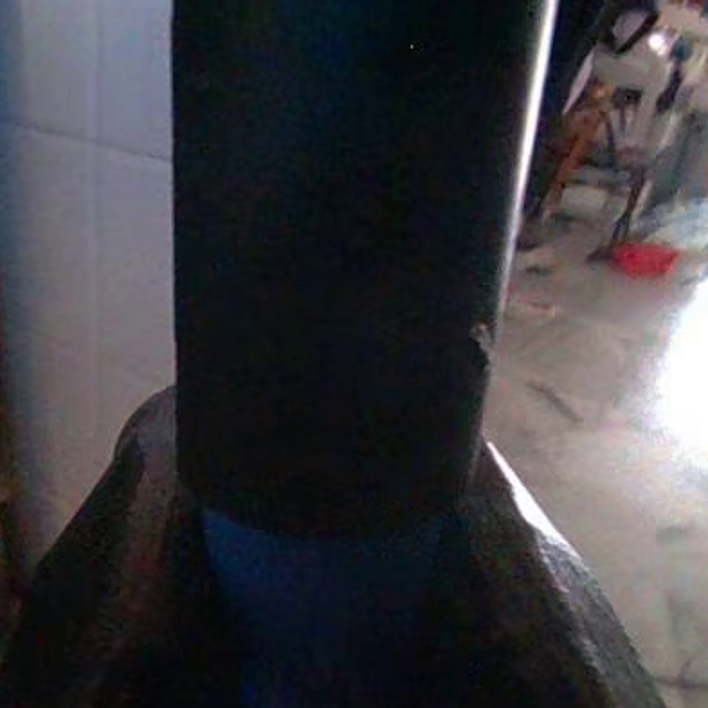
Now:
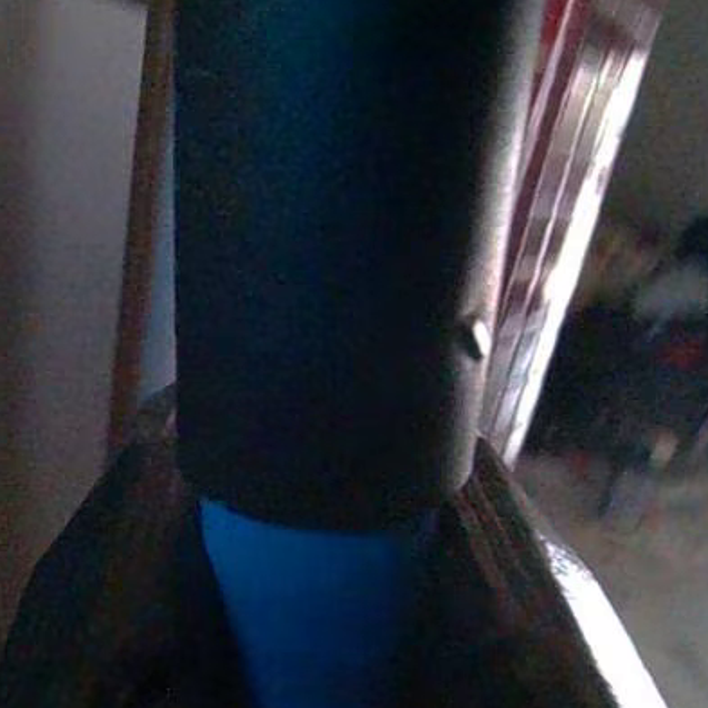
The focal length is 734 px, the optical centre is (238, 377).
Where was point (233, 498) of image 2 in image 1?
on the gripper
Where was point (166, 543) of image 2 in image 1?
on the gripper
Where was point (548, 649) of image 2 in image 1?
on the gripper
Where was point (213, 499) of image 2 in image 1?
on the gripper
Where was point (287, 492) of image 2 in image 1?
on the gripper
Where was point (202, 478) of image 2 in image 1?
on the gripper
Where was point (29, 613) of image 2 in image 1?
on the gripper
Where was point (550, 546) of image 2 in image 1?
on the gripper
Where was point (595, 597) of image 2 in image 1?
on the gripper
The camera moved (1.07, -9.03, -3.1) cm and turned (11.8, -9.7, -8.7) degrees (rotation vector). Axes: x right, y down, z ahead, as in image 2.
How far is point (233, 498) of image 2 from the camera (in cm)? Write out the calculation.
In image 1: it moves with the camera, so can't triangulate
Depth ≈ 6.0 cm
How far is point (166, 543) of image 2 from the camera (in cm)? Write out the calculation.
In image 1: it moves with the camera, so can't triangulate
Depth ≈ 6.2 cm
